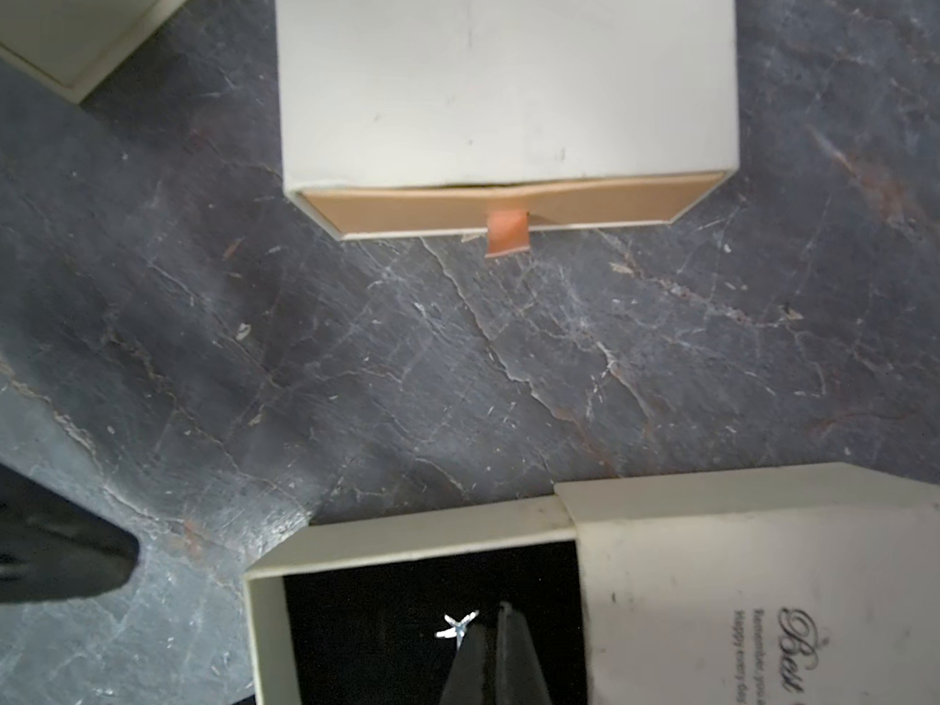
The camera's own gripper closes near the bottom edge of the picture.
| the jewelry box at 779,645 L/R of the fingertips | Right |
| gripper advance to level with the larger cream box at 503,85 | 50 mm |
